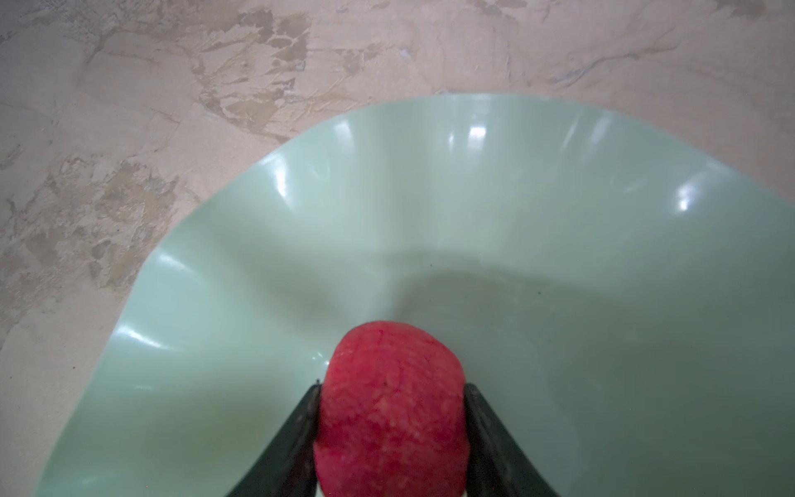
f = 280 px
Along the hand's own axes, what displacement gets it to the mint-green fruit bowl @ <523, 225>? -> Right: 51 millimetres; up: 46 millimetres; forward: 36 millimetres.
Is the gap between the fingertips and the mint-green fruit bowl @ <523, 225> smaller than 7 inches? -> Yes.
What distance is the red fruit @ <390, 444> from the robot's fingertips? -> 23 millimetres.
